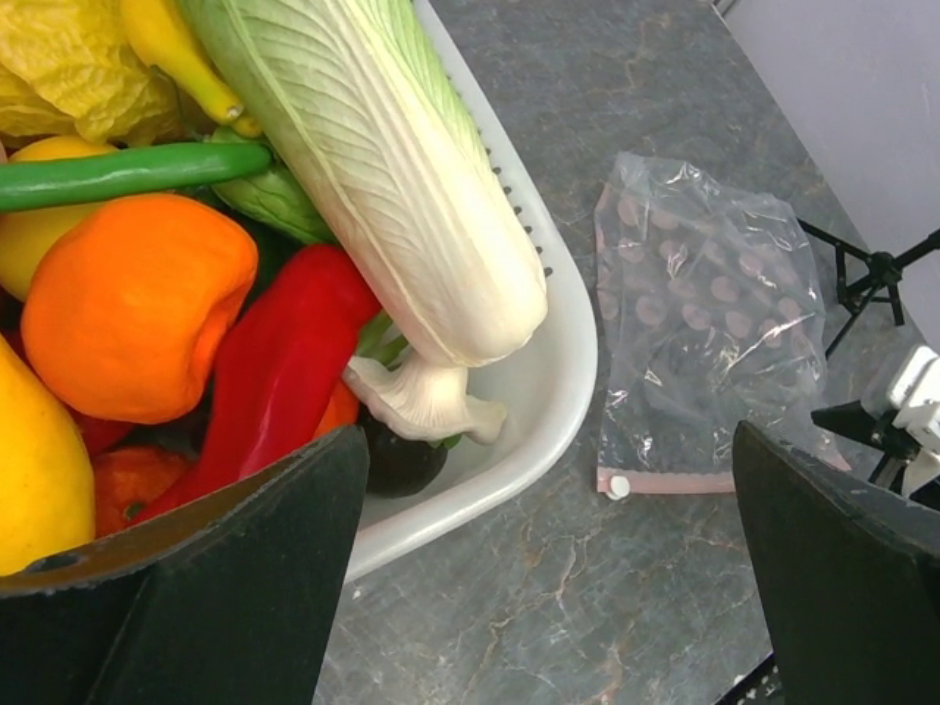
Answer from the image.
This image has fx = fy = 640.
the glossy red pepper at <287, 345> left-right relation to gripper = left
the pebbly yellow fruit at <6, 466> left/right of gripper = left
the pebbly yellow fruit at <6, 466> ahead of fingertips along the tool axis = 1.4 centimetres
